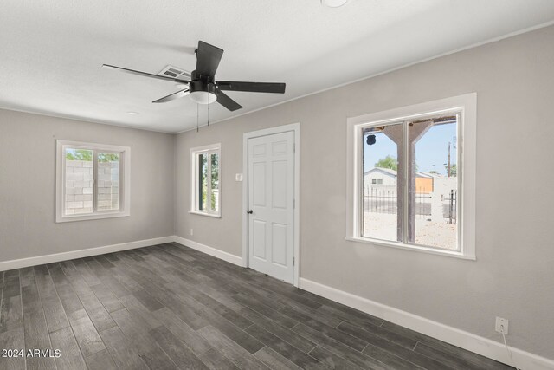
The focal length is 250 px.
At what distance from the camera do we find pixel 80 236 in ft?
15.2

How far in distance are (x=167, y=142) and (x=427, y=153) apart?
532 centimetres

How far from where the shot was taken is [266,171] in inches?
151

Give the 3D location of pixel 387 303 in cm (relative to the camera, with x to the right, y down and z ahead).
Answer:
(115, 123, 256)

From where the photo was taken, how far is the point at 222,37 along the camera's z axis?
6.54 ft

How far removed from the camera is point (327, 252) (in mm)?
3072

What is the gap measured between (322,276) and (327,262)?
0.21 meters

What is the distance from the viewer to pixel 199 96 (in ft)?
6.41

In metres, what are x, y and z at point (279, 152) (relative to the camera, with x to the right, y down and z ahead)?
(0.03, -0.49, 3.65)

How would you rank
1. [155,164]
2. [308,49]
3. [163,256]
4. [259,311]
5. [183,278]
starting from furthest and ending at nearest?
1. [155,164]
2. [163,256]
3. [183,278]
4. [259,311]
5. [308,49]

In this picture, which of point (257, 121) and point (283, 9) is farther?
point (257, 121)

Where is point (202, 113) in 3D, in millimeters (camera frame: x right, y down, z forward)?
(-1273, -1207, 4188)

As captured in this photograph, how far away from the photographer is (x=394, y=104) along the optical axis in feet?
8.34

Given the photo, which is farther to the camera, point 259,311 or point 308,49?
point 259,311

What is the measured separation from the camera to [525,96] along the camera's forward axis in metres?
1.89

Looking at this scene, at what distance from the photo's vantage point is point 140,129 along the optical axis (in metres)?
5.37

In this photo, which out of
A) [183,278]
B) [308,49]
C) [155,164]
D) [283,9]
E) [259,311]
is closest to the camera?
[283,9]

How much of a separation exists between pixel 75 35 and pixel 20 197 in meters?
3.63

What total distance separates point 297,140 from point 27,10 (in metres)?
2.68

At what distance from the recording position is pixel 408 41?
2.03m

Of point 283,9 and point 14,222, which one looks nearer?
point 283,9

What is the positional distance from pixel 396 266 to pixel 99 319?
3113mm

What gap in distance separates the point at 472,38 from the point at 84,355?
4082mm
